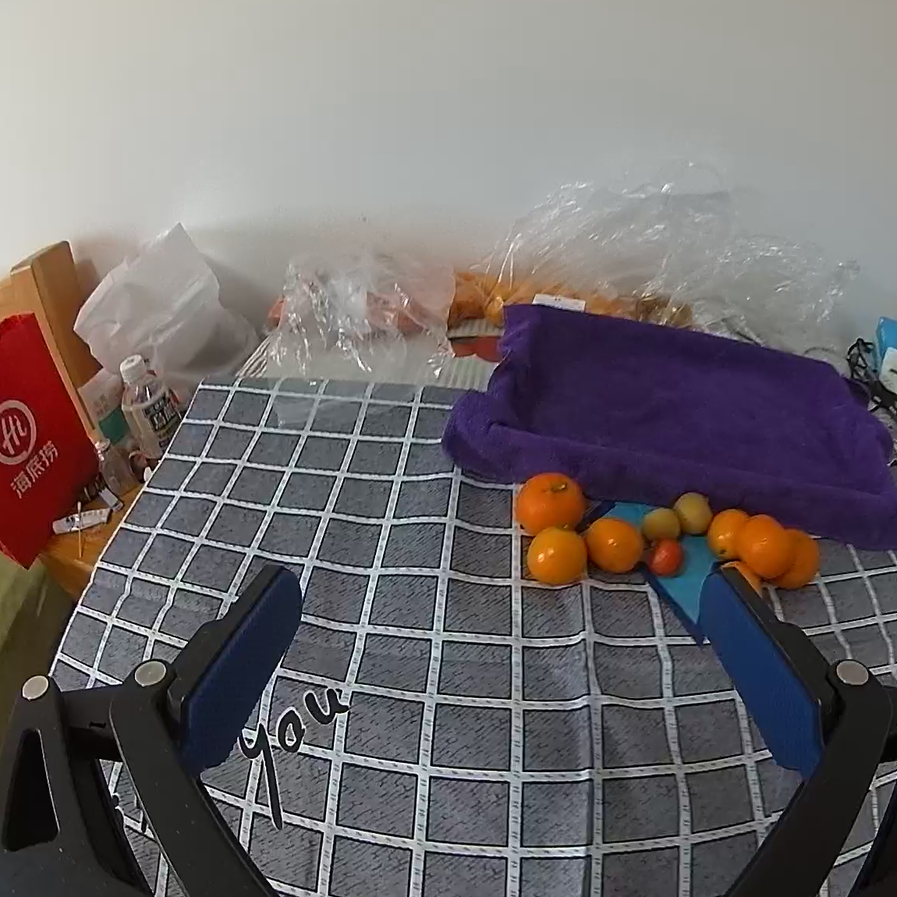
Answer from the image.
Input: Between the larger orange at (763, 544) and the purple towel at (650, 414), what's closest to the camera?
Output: larger orange
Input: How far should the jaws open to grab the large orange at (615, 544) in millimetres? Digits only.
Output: 37
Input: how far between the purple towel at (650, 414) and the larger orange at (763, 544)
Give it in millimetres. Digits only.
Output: 173
